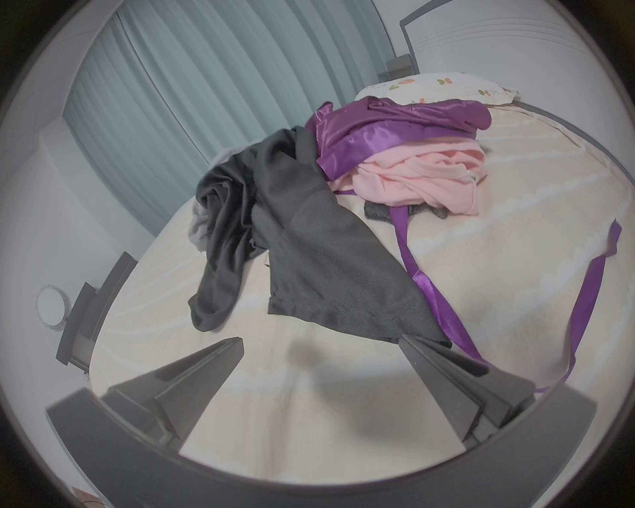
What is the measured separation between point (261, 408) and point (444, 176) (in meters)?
0.23

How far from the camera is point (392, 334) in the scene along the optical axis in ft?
0.29

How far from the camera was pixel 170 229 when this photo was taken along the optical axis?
29.03 inches

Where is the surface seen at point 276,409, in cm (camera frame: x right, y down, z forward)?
(-2.7, 10.5, 8.9)

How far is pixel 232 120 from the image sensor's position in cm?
102.4

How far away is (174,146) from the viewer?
1091mm

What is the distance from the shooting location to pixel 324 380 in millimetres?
93

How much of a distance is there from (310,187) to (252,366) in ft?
0.56

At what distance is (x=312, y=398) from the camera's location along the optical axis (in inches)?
3.47

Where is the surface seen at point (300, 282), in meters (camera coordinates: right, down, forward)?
(-0.014, 0.023, 0.138)

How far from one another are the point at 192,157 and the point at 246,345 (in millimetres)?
1774

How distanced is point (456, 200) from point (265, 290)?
0.20m

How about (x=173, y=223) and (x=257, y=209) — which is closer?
(x=257, y=209)

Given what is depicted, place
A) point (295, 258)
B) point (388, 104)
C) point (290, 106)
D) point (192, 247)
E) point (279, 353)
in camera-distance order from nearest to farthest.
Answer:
point (279, 353) < point (295, 258) < point (388, 104) < point (192, 247) < point (290, 106)

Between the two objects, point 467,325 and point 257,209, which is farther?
point 257,209

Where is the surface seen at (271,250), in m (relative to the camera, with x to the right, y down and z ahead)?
(-0.046, -0.004, 0.170)

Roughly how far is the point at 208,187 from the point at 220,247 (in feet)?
0.32

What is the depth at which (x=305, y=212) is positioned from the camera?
15.5cm

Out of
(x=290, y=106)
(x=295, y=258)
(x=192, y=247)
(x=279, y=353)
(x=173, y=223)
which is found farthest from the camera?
(x=290, y=106)

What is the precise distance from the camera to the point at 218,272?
0.619ft

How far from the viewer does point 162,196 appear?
4.789 ft

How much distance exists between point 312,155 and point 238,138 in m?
1.39

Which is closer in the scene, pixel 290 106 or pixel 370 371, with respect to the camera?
pixel 370 371
